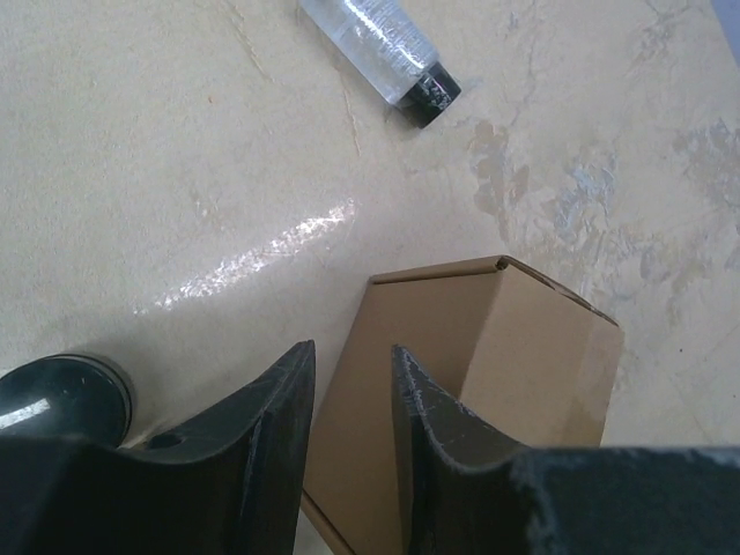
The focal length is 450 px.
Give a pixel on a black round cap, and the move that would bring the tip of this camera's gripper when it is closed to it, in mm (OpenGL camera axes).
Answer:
[58,399], offset (-103, -17, -7)

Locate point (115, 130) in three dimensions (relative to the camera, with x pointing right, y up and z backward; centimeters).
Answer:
(-11.6, 6.7, -19.7)

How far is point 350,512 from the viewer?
0.15m

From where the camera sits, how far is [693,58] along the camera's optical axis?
36.0cm

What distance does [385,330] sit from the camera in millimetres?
198

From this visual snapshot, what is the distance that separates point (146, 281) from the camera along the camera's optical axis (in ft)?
0.65

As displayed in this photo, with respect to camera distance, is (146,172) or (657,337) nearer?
(146,172)

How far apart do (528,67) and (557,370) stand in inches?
8.85

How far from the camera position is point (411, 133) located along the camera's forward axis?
254 mm

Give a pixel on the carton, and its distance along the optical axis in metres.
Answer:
(520, 348), 0.144 metres

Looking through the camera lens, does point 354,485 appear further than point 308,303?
No

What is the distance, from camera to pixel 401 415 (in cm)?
10.1

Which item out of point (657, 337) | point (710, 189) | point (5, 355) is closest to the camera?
point (5, 355)

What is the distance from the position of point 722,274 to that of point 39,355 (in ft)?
1.46

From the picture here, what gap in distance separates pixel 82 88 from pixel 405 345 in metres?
0.18

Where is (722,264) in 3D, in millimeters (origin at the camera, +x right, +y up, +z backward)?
(273, 13, -353)

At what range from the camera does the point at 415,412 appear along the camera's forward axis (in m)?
0.09

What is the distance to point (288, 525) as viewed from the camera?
3.98 inches

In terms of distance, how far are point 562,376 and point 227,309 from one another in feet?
0.48
